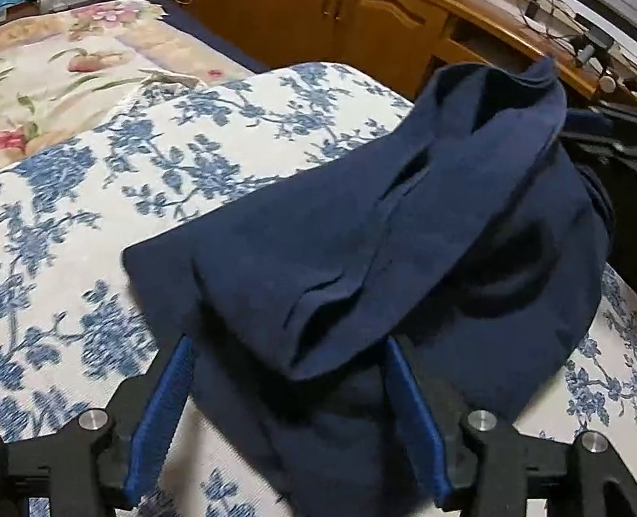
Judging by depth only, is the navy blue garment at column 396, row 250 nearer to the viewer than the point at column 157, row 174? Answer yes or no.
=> yes
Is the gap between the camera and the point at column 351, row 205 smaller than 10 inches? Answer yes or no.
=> yes
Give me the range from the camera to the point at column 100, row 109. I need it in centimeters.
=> 61.7
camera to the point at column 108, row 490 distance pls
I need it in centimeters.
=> 5.9
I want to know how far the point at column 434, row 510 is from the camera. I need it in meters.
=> 0.138
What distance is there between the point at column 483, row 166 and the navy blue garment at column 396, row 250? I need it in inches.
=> 2.0
